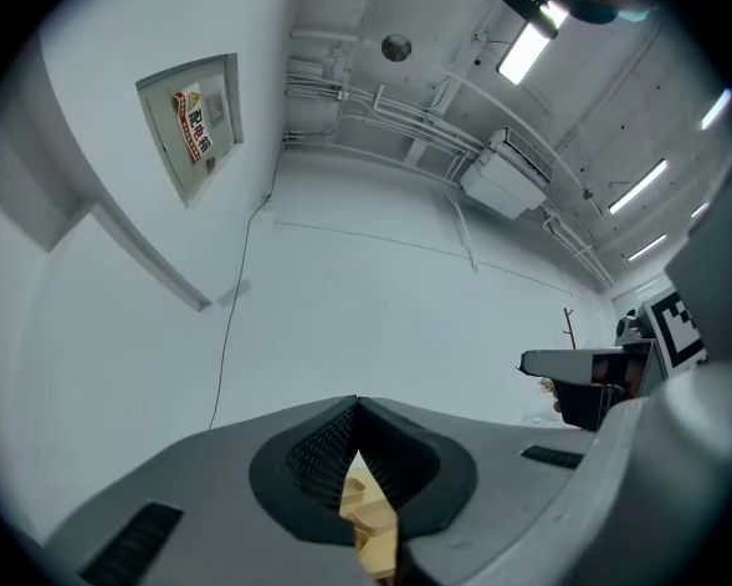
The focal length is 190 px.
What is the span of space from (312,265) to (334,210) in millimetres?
517

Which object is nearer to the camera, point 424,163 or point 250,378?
point 250,378

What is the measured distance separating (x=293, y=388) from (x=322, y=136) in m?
1.93

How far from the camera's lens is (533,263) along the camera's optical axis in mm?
2027

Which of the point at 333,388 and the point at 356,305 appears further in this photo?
the point at 356,305

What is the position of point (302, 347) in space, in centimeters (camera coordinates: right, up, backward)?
(-32.2, -27.8, -90.0)

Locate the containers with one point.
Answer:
(364, 497)

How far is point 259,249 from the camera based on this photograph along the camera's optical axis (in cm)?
97.8

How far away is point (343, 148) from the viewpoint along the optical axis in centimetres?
148.4

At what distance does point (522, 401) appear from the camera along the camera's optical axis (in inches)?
44.44

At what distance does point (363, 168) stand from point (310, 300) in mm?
1455

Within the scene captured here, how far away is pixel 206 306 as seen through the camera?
753 millimetres

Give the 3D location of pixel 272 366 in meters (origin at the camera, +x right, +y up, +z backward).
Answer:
(-0.454, -0.357, -0.819)

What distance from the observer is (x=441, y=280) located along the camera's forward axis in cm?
135.3

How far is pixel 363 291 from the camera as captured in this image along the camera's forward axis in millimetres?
1131

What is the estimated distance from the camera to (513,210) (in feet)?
5.96

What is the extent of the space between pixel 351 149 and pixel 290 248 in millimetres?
1161

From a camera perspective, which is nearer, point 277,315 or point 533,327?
point 277,315
